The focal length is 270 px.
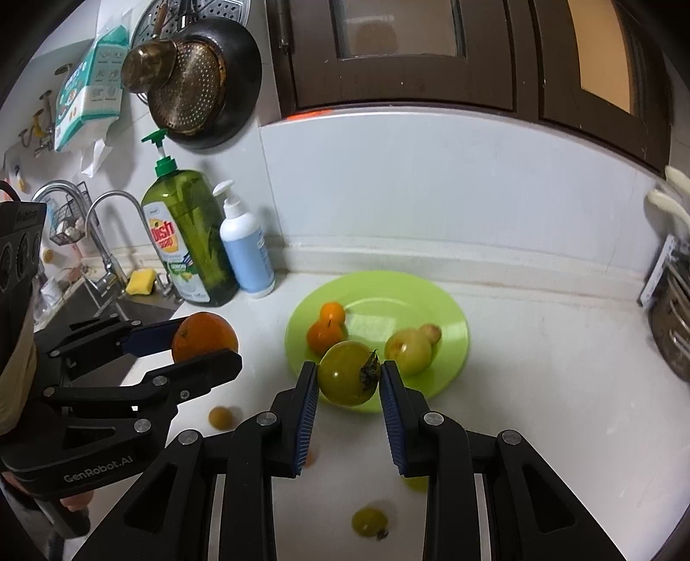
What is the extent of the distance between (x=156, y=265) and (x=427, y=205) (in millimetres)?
618

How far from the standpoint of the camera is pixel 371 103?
0.31m

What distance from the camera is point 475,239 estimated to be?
355 mm

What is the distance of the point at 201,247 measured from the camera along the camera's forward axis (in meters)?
0.34

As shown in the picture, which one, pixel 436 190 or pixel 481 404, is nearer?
pixel 481 404

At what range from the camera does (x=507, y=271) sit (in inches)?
13.97

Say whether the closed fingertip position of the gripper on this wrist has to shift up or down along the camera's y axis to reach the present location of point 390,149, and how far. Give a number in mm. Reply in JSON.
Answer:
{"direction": "up", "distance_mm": 225}

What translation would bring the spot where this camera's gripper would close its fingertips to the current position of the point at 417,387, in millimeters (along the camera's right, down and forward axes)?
(68, 55, 123)

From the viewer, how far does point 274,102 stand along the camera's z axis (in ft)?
1.06

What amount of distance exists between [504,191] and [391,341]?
0.25 meters

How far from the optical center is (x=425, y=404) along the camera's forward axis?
86 mm

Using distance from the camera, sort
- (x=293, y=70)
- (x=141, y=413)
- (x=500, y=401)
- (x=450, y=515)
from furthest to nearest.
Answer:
(x=293, y=70)
(x=500, y=401)
(x=141, y=413)
(x=450, y=515)

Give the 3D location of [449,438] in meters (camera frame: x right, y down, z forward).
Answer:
(0.030, 0.041, 0.066)

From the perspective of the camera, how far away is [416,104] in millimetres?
298

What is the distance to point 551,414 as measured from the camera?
20.8 cm

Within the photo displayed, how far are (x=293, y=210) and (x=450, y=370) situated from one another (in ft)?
1.04

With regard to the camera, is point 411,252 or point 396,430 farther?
point 411,252

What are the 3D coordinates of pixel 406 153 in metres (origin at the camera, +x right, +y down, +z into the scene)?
(0.075, -0.184, 0.301)

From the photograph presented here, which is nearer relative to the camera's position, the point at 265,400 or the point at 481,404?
the point at 481,404

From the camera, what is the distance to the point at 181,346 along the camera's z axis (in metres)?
0.12

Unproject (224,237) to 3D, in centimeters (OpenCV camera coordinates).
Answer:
(-17.3, -8.2, 33.7)

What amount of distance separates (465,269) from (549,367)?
192mm

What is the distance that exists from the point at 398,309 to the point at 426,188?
6.66 inches

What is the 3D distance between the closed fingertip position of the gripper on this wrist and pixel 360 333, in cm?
20.1

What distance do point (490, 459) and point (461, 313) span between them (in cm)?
27.4

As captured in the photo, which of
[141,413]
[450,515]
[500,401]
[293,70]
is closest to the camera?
[450,515]

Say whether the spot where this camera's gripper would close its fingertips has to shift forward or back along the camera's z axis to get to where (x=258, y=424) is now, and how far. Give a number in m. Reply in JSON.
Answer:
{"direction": "back", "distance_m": 0.056}
